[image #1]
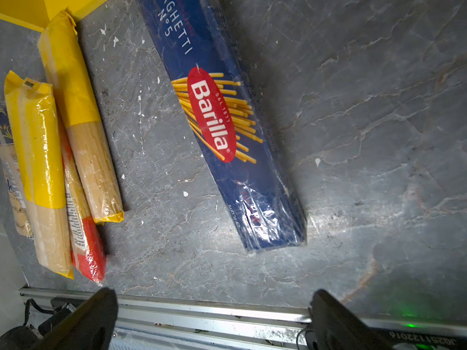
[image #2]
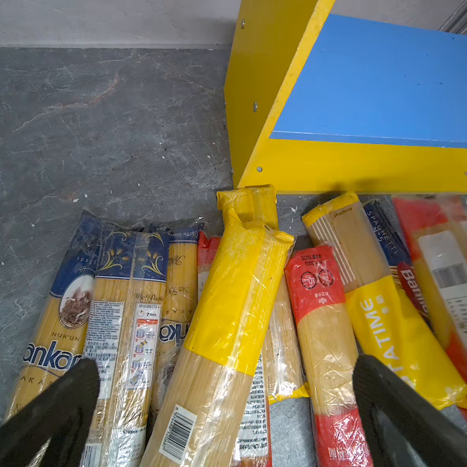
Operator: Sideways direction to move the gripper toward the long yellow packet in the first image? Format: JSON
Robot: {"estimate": "left"}
